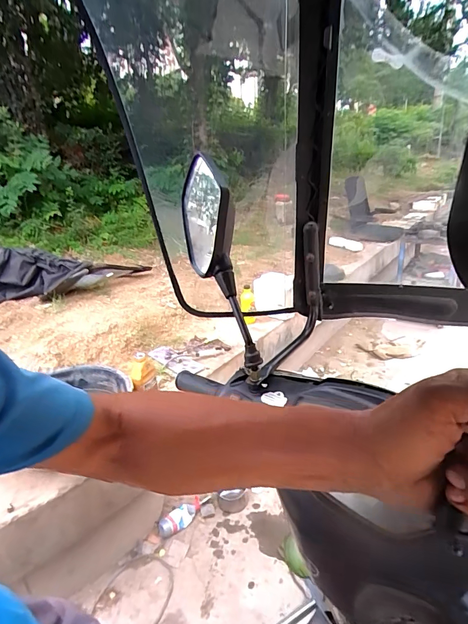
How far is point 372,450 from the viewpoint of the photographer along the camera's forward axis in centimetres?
24.4

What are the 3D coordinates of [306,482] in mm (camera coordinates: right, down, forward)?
(56, 131, 290)

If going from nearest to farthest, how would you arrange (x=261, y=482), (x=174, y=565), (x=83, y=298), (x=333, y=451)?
1. (x=333, y=451)
2. (x=261, y=482)
3. (x=174, y=565)
4. (x=83, y=298)

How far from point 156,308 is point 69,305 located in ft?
1.625

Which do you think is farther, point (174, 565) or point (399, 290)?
point (174, 565)

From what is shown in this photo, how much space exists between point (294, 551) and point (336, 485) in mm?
391

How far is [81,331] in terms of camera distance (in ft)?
5.907

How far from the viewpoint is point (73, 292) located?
2239 millimetres

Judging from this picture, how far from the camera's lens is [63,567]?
4.282 ft

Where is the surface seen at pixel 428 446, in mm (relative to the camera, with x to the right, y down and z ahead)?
(115, 80, 224)

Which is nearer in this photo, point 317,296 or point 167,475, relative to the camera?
point 167,475

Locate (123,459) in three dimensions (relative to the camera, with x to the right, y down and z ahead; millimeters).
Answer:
(-103, 137, 353)

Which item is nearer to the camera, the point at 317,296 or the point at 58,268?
the point at 317,296

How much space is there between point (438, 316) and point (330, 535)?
0.440 meters

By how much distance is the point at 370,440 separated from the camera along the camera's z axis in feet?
0.806

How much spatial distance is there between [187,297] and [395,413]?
210.2 centimetres

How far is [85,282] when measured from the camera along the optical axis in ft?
8.085

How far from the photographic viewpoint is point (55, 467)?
0.338 meters

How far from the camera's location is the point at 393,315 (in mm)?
656

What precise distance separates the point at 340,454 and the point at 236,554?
136.6cm

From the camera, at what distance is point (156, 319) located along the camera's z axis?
2000 mm

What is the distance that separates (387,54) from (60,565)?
1.664 meters

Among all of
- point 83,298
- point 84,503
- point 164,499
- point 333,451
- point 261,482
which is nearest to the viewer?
point 333,451
